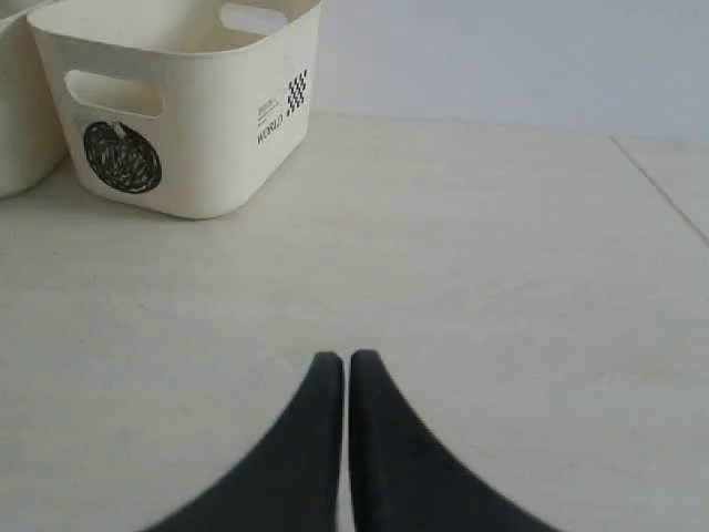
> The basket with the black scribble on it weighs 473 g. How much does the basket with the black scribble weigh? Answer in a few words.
It weighs 473 g.
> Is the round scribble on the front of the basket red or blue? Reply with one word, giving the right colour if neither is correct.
Black
> I'm trying to tell which is farther from the camera, the spot at pixel <198, 178> or the spot at pixel <309, 418>.
Of the pair the spot at pixel <198, 178> and the spot at pixel <309, 418>, the one farther out is the spot at pixel <198, 178>.
> The round scribble @ <123, 159>: less than 90 centimeters from camera? Reply YES or NO.
YES
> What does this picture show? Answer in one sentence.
A robot gripper with two dark fingers is over a pale, mostly empty surface, with cream plastic baskets at the upper left, one of them marked with a black round scribble and some black print.
